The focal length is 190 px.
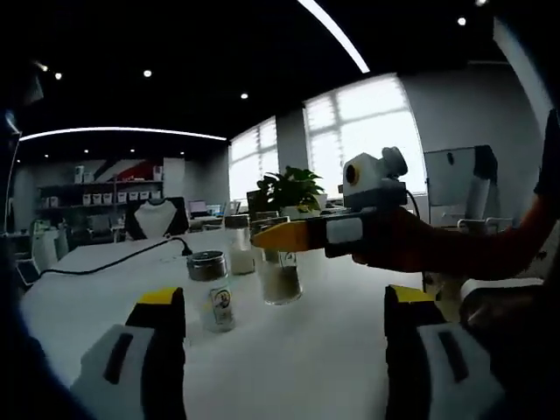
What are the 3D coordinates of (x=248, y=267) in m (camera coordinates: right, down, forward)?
(-0.076, 0.121, 0.365)

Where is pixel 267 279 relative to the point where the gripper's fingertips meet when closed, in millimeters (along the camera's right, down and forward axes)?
(-15, 17, 44)

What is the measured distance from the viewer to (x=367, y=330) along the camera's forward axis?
0.15 m

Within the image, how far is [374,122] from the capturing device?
2096 mm

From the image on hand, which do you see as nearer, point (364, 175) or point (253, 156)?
point (364, 175)

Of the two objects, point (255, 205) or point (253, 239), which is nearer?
point (253, 239)

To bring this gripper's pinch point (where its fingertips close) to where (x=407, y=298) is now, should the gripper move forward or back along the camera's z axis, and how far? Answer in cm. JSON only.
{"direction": "back", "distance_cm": 5.0}

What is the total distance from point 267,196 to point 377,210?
39.42 inches

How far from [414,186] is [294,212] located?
1.79 m

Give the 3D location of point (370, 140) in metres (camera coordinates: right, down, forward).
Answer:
(1.149, -0.927, 2.181)

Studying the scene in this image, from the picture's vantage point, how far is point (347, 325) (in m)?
0.17

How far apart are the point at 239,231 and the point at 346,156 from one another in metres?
2.42

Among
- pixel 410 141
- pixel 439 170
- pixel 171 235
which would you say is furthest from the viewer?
pixel 410 141

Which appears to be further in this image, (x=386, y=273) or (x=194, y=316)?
(x=386, y=273)

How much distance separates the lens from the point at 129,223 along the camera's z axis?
0.88 m

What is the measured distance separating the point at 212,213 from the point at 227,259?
3.12 meters

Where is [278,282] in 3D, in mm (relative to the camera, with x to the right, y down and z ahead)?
(-7, 70, 166)

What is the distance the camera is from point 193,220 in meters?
2.79

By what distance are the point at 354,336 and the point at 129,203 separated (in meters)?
1.39

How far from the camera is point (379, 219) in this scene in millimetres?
160

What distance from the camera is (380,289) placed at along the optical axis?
23.6 centimetres

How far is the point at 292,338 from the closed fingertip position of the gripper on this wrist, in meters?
0.09

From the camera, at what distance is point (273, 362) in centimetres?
12.0

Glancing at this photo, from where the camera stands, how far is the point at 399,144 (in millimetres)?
1926

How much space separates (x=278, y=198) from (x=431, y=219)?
195.4 cm

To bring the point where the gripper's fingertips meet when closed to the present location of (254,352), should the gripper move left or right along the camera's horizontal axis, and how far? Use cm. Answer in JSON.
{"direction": "left", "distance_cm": 2.7}

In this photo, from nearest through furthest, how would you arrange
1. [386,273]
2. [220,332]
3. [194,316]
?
[220,332]
[194,316]
[386,273]
